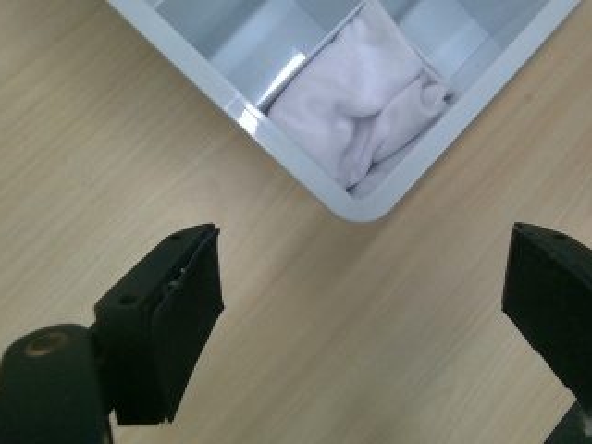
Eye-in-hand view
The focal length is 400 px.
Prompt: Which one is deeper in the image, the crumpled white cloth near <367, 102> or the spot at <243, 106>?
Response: The crumpled white cloth near <367, 102> is the farther one.

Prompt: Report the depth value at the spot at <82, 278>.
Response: The camera is 21.8 cm from the spot at <82, 278>.

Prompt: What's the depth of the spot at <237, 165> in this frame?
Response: Its depth is about 22.5 cm.

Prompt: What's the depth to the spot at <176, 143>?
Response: About 22.3 cm.

